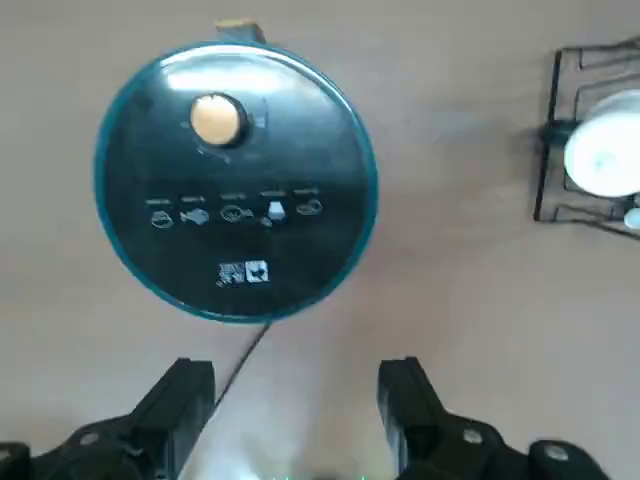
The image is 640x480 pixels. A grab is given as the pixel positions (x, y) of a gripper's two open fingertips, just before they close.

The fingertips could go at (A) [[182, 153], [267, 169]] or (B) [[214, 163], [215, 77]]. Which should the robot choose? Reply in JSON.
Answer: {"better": "B", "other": "slips"}

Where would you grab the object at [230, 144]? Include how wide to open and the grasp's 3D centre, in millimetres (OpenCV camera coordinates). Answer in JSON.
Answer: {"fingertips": [[220, 162], [229, 79]], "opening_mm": 56, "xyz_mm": [-68, -84, 266]}

